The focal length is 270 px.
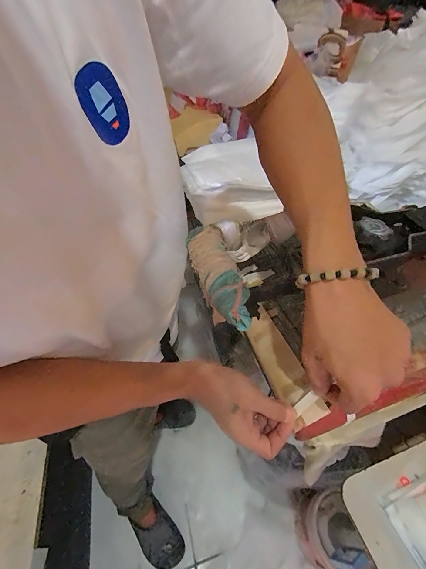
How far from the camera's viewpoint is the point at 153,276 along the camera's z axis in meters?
0.36

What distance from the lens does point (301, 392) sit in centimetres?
33.2

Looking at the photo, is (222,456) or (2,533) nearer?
(2,533)

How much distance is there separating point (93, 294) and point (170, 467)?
103.3 centimetres

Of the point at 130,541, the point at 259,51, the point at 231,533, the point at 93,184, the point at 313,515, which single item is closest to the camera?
the point at 93,184

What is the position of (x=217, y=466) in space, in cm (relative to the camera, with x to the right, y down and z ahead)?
(1.8, 71.2, 104.3)

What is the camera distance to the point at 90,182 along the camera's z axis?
0.21m

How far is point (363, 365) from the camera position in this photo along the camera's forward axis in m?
0.22

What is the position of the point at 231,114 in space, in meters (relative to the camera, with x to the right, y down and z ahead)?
(0.075, -0.669, 1.047)

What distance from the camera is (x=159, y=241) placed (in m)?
0.34

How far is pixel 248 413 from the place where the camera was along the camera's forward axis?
0.30 meters

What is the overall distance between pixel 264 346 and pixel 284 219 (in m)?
0.19

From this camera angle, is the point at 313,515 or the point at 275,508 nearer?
the point at 313,515

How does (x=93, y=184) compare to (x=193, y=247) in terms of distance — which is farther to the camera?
(x=193, y=247)

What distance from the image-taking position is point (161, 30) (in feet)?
0.72

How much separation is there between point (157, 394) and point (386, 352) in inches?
9.24

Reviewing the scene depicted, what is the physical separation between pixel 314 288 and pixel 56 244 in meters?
0.22

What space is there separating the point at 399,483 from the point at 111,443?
1.637 ft

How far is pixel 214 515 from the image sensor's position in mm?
937

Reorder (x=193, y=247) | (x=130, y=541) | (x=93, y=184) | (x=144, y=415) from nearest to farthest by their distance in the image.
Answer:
(x=93, y=184) < (x=193, y=247) < (x=144, y=415) < (x=130, y=541)

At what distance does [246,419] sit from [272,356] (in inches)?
3.87

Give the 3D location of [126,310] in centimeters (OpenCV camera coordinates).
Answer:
(-11.1, 3.3, 34.2)

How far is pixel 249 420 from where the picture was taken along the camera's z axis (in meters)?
0.30
